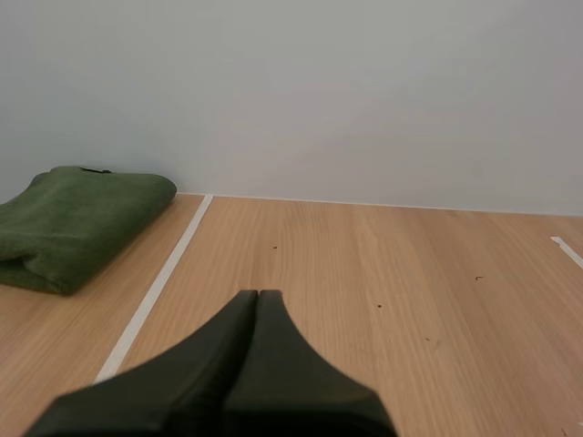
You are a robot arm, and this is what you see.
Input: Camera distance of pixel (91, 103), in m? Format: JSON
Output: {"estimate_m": 0.440}
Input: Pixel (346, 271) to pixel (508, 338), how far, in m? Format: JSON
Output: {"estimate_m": 0.152}
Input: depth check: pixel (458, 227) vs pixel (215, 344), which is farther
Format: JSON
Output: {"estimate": "pixel (458, 227)"}
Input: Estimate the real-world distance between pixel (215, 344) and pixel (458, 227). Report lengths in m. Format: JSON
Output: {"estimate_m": 0.434}
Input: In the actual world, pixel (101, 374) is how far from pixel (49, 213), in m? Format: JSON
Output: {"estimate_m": 0.200}
